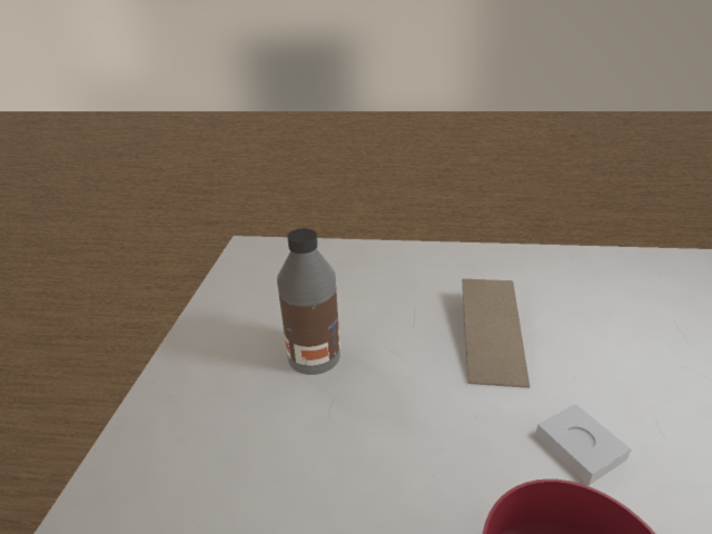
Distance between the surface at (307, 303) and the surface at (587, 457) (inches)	11.6
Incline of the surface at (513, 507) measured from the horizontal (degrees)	89
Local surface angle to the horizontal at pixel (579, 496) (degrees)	89
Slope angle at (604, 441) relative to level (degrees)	0
